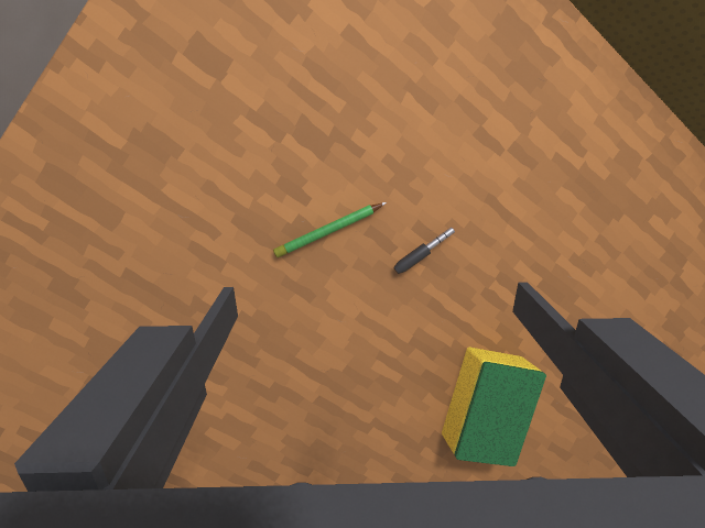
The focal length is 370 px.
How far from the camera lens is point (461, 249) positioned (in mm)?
351

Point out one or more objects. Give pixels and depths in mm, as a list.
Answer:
- plug (421, 252): 334 mm
- pen (326, 230): 321 mm
- sponge (492, 407): 342 mm

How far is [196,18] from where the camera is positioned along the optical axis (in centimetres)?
28.6

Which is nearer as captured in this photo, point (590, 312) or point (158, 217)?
point (158, 217)

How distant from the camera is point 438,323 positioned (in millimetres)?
362

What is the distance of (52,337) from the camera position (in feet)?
1.030

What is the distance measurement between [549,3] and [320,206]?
0.266 metres

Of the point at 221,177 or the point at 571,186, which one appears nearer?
the point at 221,177

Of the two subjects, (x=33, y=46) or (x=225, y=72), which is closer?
(x=225, y=72)

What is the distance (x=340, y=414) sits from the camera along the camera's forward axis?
36.5 centimetres

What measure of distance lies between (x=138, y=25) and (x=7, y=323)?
264 millimetres

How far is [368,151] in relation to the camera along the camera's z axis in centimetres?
32.2

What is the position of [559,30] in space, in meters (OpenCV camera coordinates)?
(0.183, -0.207, 0.326)

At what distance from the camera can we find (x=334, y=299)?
0.343 metres

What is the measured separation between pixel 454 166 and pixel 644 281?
0.800 ft

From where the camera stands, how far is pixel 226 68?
0.968 ft

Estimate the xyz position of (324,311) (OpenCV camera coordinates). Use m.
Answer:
(-0.026, 0.045, 0.343)

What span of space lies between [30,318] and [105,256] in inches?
3.21
